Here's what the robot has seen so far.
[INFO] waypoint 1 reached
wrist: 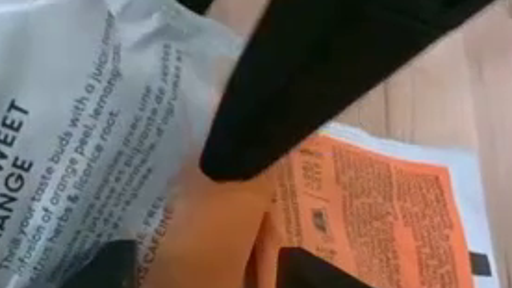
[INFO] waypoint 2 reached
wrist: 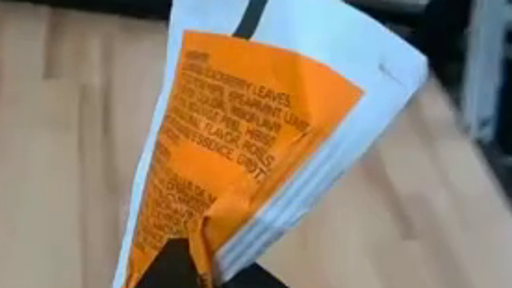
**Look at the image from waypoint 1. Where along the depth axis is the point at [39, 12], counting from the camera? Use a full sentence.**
The range from the camera to the point at [39, 12] is 82 mm.

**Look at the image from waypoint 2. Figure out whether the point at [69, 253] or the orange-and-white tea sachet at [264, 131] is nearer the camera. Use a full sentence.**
Comparing the orange-and-white tea sachet at [264, 131] with the point at [69, 253], the nearer to the camera is the orange-and-white tea sachet at [264, 131].

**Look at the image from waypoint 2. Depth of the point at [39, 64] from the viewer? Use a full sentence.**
Looking through the camera, the point at [39, 64] is about 435 mm away.

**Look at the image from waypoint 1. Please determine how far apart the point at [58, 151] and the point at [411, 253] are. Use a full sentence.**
The distance from the point at [58, 151] to the point at [411, 253] is 105 mm.

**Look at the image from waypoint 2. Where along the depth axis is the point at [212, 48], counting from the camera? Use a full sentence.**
The distance between the lens and the point at [212, 48] is 115 mm.

